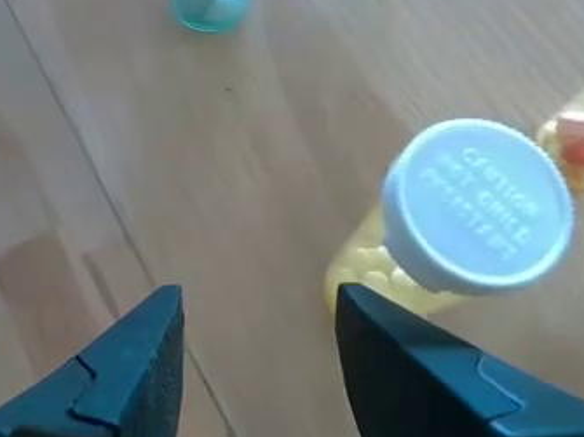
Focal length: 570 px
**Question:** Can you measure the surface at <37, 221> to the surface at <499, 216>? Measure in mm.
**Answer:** ~256 mm

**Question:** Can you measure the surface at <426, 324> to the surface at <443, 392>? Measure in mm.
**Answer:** ~20 mm

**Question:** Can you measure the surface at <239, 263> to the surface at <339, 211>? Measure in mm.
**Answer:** ~30 mm

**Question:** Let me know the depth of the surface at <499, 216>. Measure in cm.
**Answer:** Looks like 8 cm.

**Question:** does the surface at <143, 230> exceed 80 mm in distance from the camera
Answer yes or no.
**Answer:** yes

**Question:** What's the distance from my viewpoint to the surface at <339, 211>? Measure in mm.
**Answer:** I'd say 150 mm.

